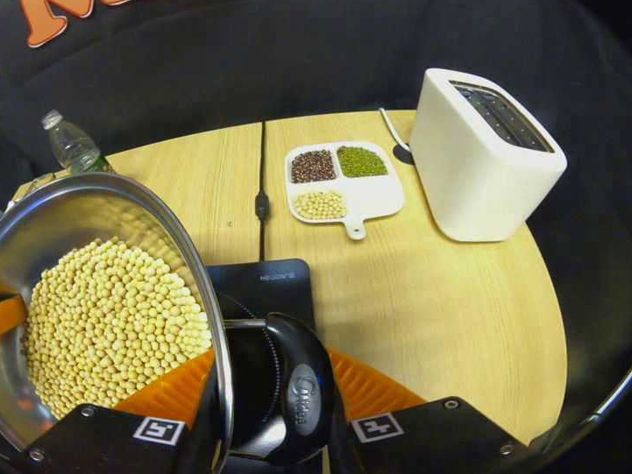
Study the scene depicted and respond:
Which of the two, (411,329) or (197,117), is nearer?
(411,329)

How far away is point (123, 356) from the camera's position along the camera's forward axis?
0.125 metres

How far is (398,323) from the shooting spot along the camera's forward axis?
25.5 centimetres

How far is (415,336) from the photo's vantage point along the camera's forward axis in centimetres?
24.7

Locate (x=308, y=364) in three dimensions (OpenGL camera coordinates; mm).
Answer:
(-1, -61, -107)

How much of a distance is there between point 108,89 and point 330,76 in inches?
17.12

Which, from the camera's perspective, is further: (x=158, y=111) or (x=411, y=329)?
(x=158, y=111)

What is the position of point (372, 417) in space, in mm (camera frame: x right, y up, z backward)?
(21, -63, -69)

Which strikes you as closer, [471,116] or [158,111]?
[471,116]

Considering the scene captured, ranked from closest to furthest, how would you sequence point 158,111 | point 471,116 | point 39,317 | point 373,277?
1. point 39,317
2. point 471,116
3. point 373,277
4. point 158,111

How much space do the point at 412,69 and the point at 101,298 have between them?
2.006 feet

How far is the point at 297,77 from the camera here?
0.439 meters

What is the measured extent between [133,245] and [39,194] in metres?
0.087

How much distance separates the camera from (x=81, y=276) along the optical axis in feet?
0.476

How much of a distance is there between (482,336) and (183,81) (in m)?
0.615

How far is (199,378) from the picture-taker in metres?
0.096

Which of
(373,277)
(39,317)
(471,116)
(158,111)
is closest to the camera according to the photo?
(39,317)

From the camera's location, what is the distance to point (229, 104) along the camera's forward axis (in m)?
0.467

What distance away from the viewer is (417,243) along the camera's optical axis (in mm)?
308

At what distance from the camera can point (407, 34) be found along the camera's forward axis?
0.358 meters

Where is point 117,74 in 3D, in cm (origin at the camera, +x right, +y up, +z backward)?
(-34.6, 34.4, -32.7)

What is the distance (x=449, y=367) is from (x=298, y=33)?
0.557 metres

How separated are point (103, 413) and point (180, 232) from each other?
9.1cm
